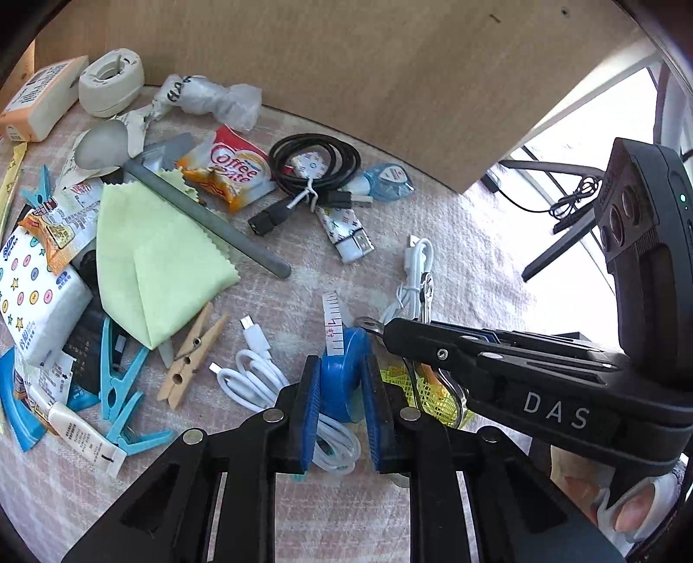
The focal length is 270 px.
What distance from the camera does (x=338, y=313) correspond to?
127 millimetres

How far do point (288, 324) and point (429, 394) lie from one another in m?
0.085

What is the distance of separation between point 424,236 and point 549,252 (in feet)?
0.520

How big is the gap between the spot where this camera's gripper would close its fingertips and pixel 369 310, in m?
0.046

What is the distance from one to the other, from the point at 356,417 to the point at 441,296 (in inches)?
4.41

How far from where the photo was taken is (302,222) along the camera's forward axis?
0.526 ft

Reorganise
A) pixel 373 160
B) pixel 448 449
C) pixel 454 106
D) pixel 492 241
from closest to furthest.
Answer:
1. pixel 448 449
2. pixel 454 106
3. pixel 373 160
4. pixel 492 241

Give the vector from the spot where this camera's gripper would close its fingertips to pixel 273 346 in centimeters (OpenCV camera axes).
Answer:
(-3.7, -0.6, 0.9)

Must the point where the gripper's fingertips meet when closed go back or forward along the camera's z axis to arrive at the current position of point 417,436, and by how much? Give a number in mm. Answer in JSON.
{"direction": "back", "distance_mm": 63}

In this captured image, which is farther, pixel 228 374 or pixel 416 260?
pixel 416 260

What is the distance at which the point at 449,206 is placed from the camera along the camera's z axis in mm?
215

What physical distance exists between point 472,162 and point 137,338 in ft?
0.860

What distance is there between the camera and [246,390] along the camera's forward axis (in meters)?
0.117

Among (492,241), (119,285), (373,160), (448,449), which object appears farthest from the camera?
(492,241)

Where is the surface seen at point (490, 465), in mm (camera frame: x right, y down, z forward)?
(40, 46, 52)

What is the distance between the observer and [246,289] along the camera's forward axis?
0.459ft

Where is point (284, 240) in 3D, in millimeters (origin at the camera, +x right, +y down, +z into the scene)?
(-35, -32, 154)

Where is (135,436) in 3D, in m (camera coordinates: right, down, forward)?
(-0.114, 0.079, 0.097)

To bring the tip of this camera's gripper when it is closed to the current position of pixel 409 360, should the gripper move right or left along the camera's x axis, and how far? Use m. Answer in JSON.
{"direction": "right", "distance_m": 0.035}

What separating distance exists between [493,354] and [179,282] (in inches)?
5.22

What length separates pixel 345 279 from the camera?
163 millimetres

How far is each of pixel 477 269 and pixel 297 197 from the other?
6.48 inches

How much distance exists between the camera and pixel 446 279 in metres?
0.196

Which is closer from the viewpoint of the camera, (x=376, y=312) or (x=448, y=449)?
(x=448, y=449)

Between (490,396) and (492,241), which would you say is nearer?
(490,396)

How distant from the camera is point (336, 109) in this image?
16.7 centimetres

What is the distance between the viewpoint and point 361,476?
141mm
